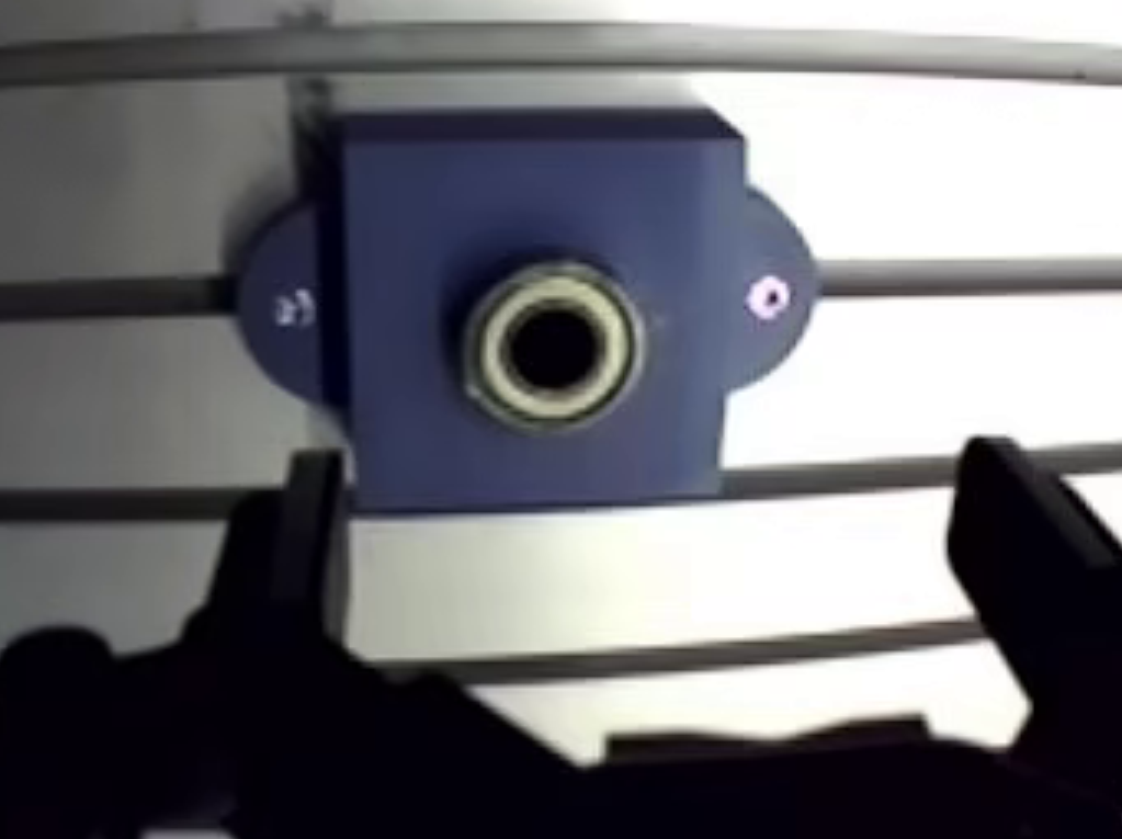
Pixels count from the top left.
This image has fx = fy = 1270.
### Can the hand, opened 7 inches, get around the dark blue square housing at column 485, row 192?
Yes.

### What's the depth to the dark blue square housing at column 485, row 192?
22.7 centimetres.

